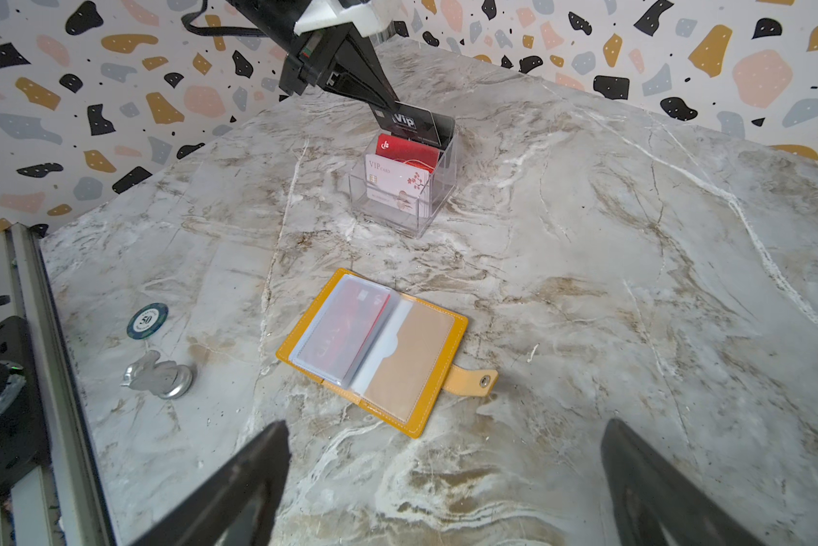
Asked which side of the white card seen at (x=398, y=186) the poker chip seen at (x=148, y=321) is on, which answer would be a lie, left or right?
right
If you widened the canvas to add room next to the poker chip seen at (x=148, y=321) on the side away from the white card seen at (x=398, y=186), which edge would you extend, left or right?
left
